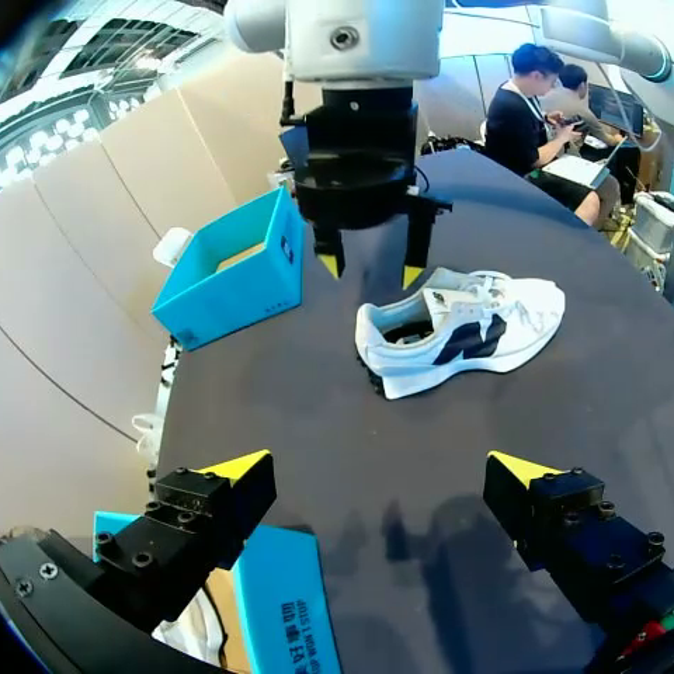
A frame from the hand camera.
Going by the photo, to move the teal box at [202, 305] to where the shoe at [489, 322] is, would you go right or left? Return JSON.
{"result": "right"}
Which way along the image's horizontal axis does the tongue at [438, 301] need to go to meet the teal box at [202, 305]? Reply with left or right. Return JSON.
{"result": "left"}
Suppose the fingers open to 270 mm. Is the shoe at [489, 322] narrow enough to slip between them? Return JSON.
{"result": true}
depth relative to the camera, the shoe at [489, 322] vs the teal box at [202, 305]: farther or closer? Return JSON.
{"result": "closer"}
i need to know: does the tongue at [438, 301] go farther from the camera or closer to the camera when it's moved to the teal box at [202, 305]? Return JSON.
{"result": "farther"}
